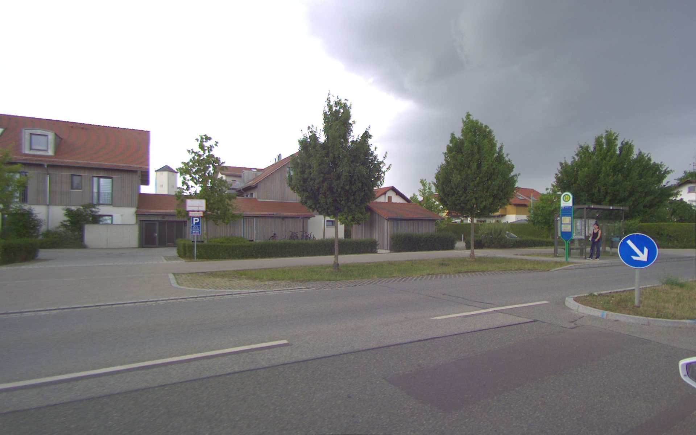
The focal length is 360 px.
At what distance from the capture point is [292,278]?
35.4 ft

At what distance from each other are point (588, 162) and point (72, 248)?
31.7 meters

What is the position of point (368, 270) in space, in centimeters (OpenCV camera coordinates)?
(66, 179, 1324)

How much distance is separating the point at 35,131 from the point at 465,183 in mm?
30289

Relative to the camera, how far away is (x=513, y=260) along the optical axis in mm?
16282

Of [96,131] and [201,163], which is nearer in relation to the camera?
[201,163]

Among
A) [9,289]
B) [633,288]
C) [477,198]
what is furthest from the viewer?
[477,198]

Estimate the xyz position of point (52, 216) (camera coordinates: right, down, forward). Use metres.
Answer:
(-22.12, -0.24, 26.44)

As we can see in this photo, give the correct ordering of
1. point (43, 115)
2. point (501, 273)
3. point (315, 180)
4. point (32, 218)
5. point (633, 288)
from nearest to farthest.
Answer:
1. point (633, 288)
2. point (501, 273)
3. point (315, 180)
4. point (32, 218)
5. point (43, 115)

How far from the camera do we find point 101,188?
92.2ft

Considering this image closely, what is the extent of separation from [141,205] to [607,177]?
33.0 m

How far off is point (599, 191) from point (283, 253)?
59.7 feet

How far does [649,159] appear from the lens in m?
20.5

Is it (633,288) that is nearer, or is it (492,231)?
(633,288)

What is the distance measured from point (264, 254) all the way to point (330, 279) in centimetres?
865

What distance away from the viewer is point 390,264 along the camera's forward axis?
15290 millimetres

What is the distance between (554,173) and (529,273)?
1406cm

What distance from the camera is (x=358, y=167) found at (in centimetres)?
1224

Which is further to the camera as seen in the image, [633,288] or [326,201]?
[326,201]

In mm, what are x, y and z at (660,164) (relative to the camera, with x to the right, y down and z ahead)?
(17882, -3069, 20594)

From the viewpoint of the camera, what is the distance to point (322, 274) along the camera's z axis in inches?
460

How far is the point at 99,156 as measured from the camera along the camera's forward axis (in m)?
27.8

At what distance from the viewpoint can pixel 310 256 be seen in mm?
17155
